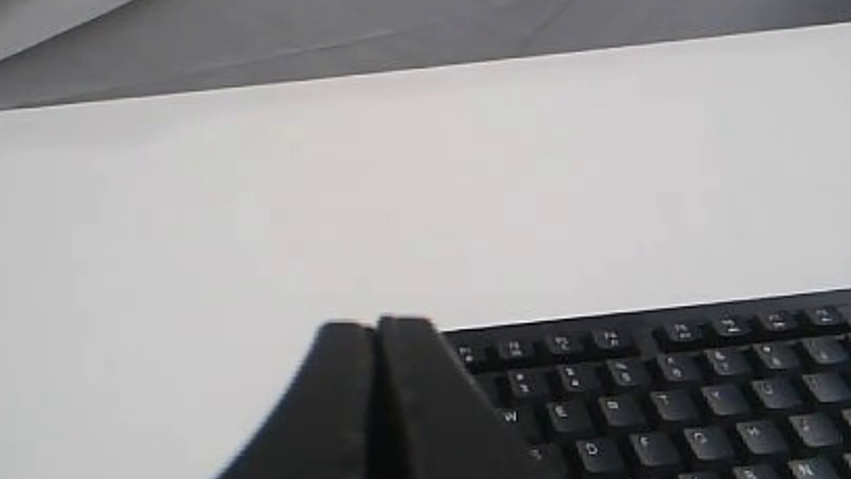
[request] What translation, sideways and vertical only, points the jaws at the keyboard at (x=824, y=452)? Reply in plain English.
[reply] Shift it 14.9 centimeters right and 13.6 centimeters down.
